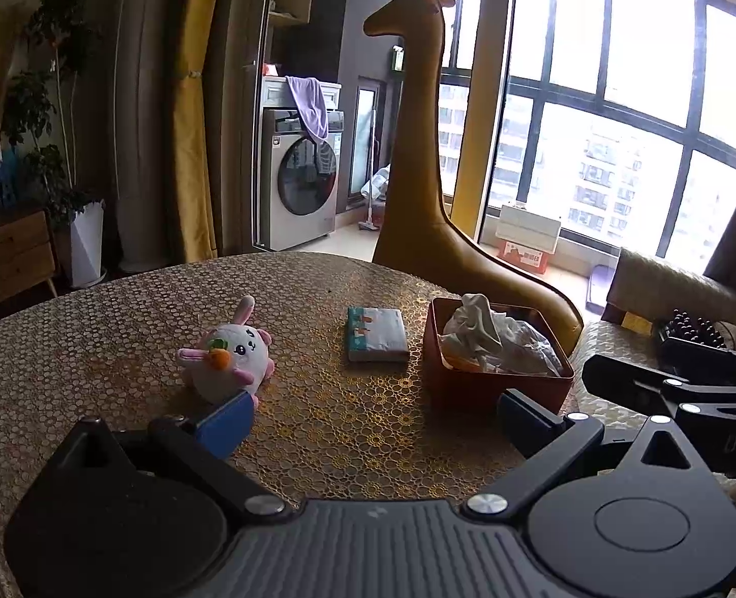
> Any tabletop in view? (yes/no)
Yes
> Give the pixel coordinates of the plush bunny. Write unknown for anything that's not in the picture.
(230,356)
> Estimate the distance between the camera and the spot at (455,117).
2.503 m from the camera.
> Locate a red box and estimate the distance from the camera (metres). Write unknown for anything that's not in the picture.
(456,385), 0.423 m
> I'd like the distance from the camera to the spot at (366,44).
Looks like 2.187 m.
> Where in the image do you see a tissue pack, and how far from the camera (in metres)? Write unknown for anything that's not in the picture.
(376,335), 0.540 m
